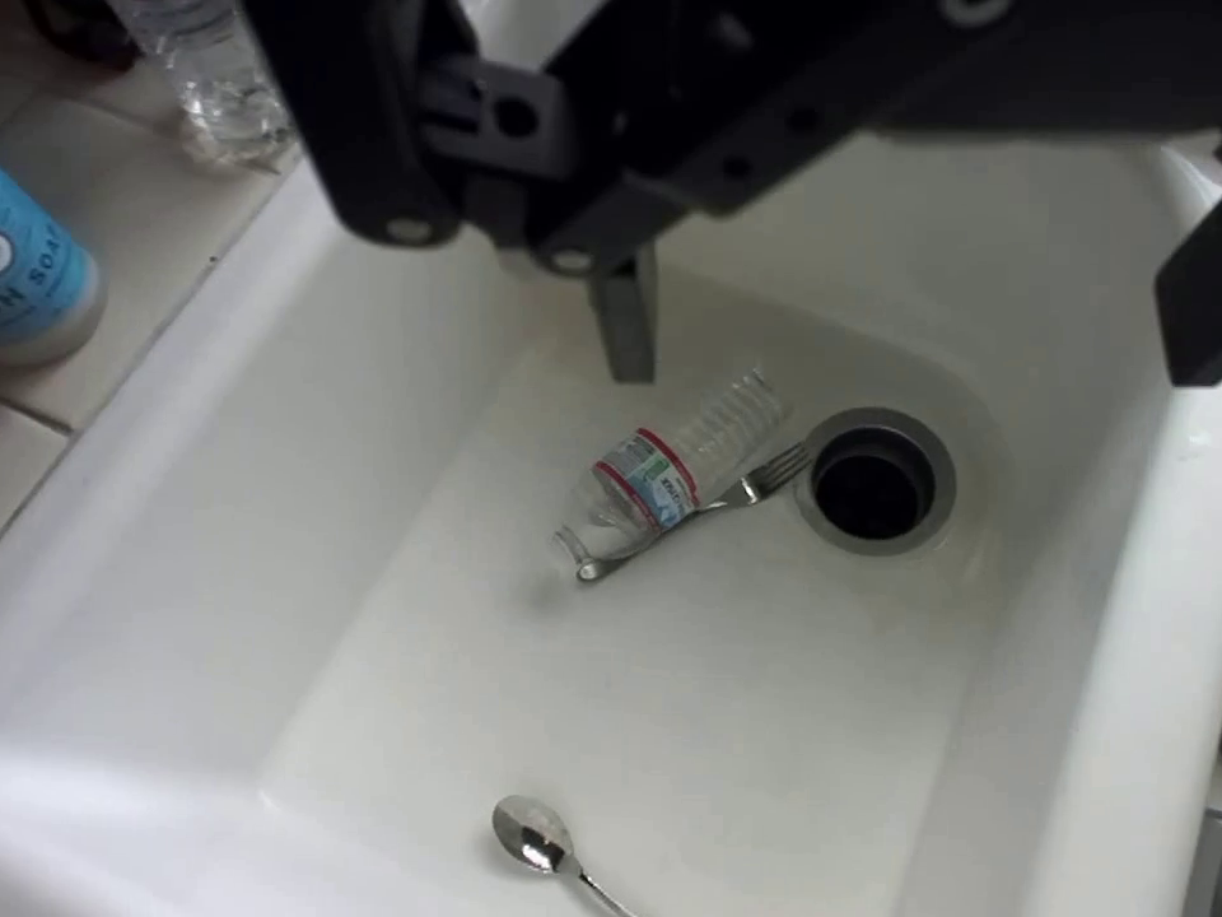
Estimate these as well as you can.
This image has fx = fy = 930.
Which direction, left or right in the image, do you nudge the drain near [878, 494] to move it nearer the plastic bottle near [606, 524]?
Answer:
Left.
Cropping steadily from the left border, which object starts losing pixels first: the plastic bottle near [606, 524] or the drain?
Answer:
The plastic bottle.
